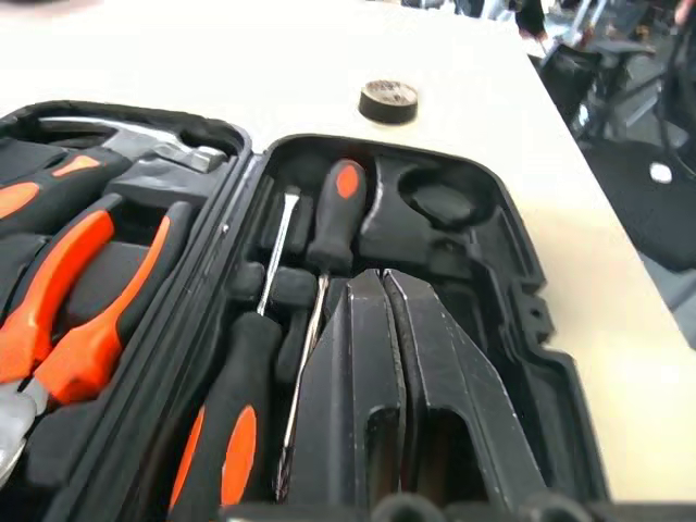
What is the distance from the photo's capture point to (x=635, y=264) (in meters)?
0.259

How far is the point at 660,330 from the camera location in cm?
22.3

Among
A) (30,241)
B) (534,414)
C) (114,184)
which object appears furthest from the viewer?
(114,184)

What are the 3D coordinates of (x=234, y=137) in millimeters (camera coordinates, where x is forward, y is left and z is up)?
(261, 69, 77)

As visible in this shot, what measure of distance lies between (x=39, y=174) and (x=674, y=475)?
310mm

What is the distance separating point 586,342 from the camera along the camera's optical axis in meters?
0.210

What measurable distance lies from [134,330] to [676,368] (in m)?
0.244

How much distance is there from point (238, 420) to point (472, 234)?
14.9cm

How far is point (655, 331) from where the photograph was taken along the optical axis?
0.727 ft

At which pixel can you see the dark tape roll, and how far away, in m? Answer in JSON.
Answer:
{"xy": [389, 100], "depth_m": 0.360}

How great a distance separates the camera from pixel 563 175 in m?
0.326

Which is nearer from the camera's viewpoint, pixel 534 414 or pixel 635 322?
pixel 534 414

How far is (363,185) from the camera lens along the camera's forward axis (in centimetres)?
24.1

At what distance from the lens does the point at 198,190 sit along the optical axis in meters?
0.218

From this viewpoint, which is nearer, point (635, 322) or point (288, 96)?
point (635, 322)

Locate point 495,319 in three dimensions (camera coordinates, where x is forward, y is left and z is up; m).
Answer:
(0.187, -0.064, -0.024)

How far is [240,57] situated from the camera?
42.6cm

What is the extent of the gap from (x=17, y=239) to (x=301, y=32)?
1.403ft
